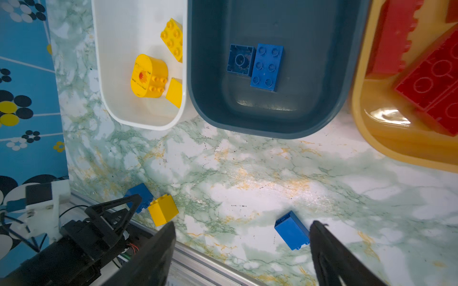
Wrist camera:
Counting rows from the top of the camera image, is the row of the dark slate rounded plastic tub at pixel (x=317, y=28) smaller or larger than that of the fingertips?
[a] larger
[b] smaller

b

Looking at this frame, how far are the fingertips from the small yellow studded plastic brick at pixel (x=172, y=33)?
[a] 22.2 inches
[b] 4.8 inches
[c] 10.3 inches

c

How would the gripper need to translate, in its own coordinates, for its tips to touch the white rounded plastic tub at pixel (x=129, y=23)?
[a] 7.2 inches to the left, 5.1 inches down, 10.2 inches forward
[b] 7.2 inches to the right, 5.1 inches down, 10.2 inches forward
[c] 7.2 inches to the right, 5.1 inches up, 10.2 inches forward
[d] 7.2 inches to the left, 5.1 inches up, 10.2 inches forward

d

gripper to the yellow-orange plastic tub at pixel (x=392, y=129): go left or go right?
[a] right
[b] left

a

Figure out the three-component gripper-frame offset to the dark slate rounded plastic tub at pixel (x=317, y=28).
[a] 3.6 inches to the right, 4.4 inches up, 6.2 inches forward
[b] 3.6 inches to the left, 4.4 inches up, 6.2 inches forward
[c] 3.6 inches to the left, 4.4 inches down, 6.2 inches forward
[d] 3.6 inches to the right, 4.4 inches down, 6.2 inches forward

a

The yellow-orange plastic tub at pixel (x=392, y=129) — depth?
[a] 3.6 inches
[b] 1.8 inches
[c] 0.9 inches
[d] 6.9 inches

d

